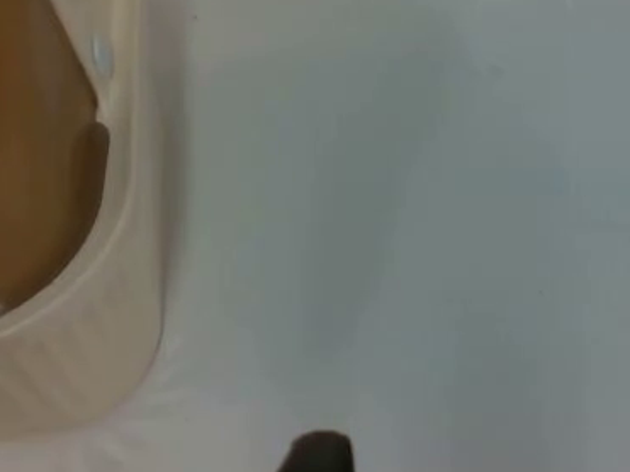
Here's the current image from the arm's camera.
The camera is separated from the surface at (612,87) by 23.5 in.
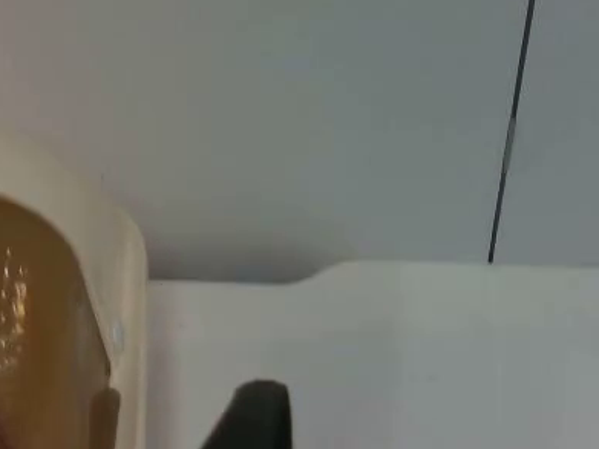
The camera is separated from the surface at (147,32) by 23.6 in.
